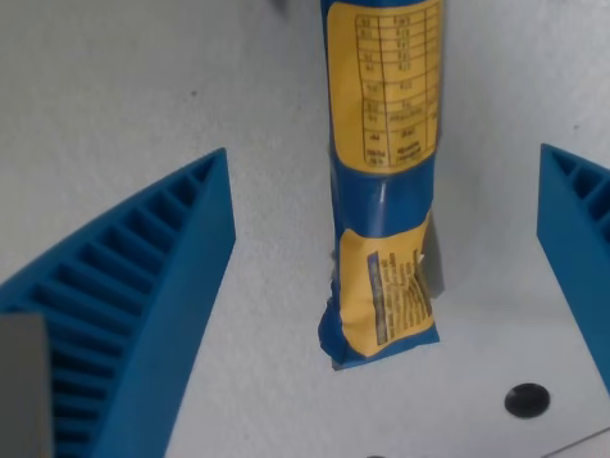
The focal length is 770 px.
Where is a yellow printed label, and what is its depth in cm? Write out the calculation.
Pixel: (382, 50)
Edge pixels: (329, 84), (438, 84)
Apparent size = 438 - 329 = 109 px
Physical size ≈ 3.1 cm
Depth = focal length * physical size / apparent size = 770 * 3.1 / 109 = 21.9 cm
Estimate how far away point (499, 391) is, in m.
0.307
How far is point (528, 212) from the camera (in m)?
0.271
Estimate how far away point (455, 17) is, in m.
0.239
